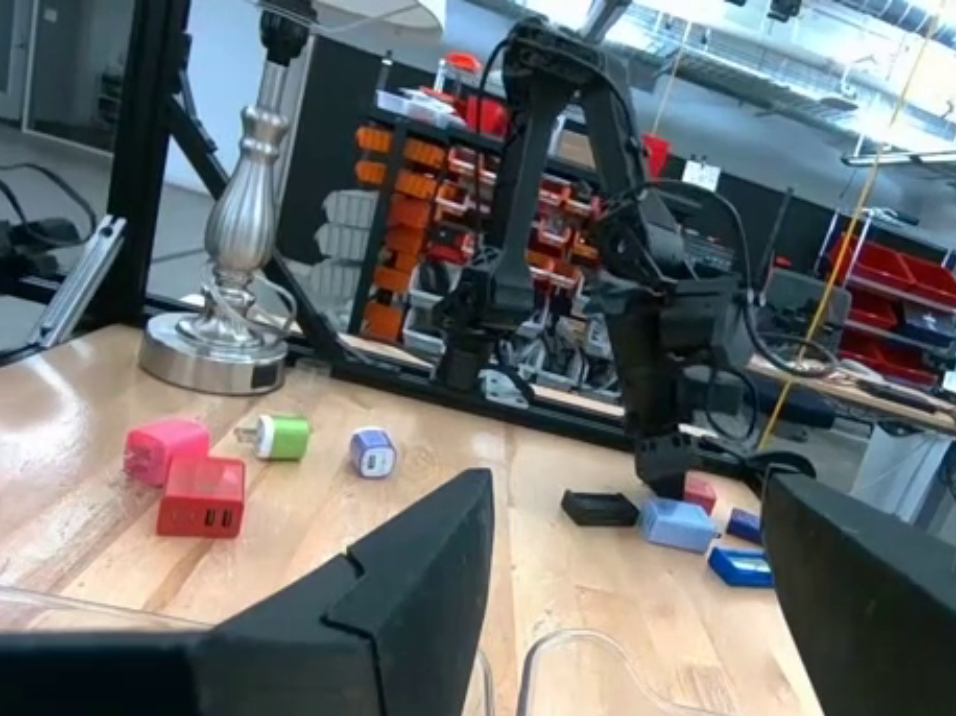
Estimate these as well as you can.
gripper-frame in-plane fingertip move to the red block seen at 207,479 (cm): left by 22.1, down by 14.1
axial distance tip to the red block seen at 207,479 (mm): 257
